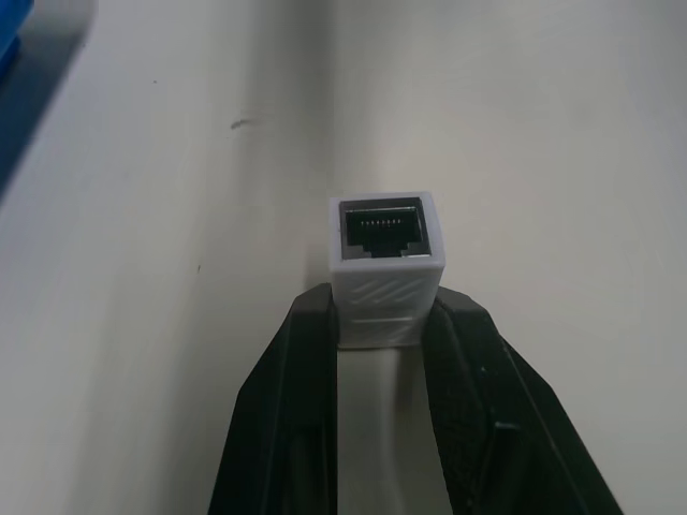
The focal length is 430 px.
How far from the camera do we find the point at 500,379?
6.5 centimetres

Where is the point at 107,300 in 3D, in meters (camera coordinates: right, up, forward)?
(-0.060, -0.011, 0.107)

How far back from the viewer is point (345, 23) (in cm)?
15.5

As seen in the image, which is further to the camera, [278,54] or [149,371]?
[278,54]

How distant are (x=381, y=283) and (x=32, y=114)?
0.14m

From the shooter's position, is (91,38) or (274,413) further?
(91,38)

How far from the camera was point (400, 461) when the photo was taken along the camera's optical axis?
0.09m

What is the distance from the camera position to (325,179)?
0.414ft

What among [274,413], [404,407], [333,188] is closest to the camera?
[274,413]

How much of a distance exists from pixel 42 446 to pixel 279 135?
101 millimetres

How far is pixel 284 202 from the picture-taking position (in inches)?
4.80

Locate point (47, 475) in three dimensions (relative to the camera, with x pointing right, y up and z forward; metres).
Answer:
(-0.062, -0.045, 0.087)

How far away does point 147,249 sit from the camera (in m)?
0.11

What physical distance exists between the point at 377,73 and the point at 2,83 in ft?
0.42

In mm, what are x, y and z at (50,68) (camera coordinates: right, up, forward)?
(-103, 68, 147)

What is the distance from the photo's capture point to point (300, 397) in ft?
0.21

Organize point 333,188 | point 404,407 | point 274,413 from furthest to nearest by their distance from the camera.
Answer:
1. point 333,188
2. point 404,407
3. point 274,413

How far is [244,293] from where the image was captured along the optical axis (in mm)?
108

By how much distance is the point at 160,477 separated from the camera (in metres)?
0.09

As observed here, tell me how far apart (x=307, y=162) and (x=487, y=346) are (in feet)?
0.27

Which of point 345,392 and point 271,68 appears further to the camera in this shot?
point 271,68

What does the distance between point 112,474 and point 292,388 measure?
54 mm

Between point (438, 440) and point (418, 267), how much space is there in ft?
0.11
